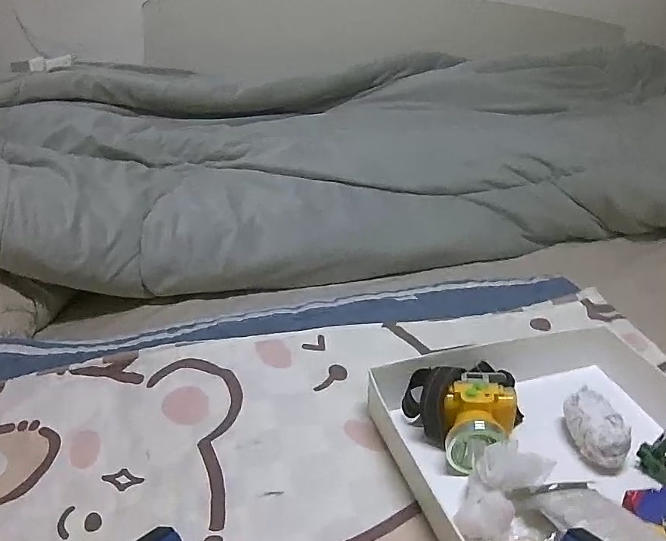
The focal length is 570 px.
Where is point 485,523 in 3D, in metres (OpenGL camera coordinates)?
(0.109, -0.178, -0.369)

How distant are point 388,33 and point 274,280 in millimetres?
751

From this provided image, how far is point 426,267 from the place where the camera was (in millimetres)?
808

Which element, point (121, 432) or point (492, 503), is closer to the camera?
point (492, 503)

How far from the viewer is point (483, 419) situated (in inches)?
17.18

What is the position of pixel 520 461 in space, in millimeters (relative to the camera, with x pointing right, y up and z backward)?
(141, -140, -397)

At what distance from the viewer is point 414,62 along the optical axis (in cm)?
114.5

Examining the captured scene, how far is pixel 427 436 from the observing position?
477 mm

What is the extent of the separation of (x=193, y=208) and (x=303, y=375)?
325 millimetres

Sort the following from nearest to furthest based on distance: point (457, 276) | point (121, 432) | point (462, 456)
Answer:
point (462, 456), point (121, 432), point (457, 276)

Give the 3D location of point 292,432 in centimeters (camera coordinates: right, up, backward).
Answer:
(-3.7, -14.3, -49.6)

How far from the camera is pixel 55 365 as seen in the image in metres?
0.591

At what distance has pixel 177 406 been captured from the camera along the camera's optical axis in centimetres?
51.9

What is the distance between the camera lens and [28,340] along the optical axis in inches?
24.32

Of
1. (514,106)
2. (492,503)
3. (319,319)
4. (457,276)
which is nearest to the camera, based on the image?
(492,503)

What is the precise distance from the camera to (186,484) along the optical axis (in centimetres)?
44.5

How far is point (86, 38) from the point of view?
1093mm

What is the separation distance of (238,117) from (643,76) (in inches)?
36.26

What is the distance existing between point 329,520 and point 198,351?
241 mm

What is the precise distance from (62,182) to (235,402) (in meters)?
0.414

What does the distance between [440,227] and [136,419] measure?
49.7cm

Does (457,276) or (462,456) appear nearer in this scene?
(462,456)

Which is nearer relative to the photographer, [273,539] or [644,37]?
[273,539]
